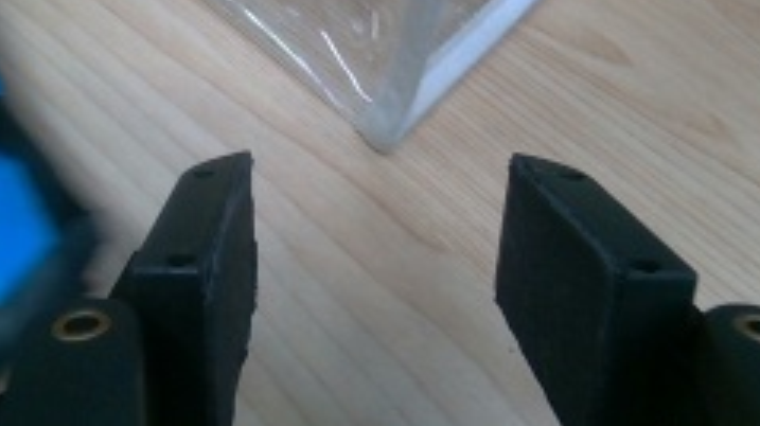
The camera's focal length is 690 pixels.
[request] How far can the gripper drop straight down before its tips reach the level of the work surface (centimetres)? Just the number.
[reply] 4.3
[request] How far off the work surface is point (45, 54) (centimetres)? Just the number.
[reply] 0.0
